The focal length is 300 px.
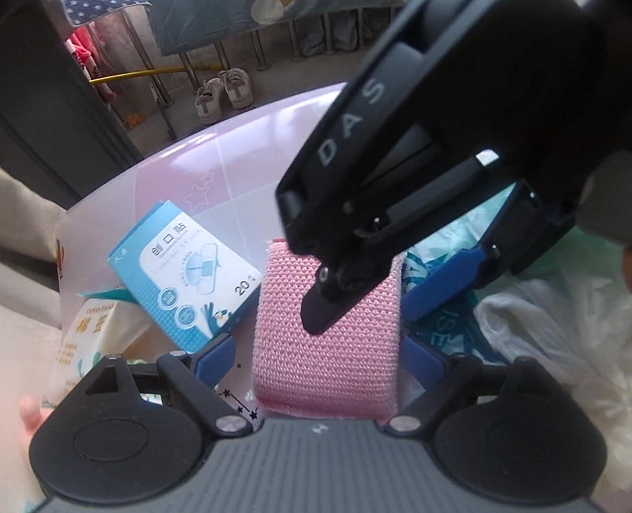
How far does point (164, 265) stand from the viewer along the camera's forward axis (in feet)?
0.574

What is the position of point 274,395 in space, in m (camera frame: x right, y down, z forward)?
(-0.024, 0.064, 0.142)

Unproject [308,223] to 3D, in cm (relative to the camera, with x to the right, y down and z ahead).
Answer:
(-0.3, -1.1, 6.6)

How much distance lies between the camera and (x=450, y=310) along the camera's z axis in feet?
0.484

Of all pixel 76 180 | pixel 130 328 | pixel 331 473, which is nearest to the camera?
pixel 331 473

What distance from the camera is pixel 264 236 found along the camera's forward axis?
20.1 cm

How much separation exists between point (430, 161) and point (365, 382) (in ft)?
0.364

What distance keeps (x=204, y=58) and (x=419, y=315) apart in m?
1.236

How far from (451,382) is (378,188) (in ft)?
0.190

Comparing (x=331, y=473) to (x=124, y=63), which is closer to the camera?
(x=331, y=473)

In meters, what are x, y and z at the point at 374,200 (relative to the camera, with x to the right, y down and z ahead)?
(0.012, -0.015, 0.063)

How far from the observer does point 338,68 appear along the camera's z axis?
0.935m

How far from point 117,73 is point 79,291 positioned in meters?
1.106

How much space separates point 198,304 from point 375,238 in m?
0.127

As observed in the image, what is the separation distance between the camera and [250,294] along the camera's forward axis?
16.9cm

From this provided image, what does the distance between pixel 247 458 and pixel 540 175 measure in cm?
9.7

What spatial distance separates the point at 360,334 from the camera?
0.142 m

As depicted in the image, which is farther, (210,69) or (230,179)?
(210,69)

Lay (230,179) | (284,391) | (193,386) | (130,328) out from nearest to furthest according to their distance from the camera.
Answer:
(193,386), (284,391), (130,328), (230,179)

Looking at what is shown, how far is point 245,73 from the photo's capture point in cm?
87.9

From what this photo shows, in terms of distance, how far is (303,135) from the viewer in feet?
0.771

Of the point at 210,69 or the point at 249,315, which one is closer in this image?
the point at 249,315

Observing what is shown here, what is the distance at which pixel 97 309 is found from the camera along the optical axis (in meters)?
0.169
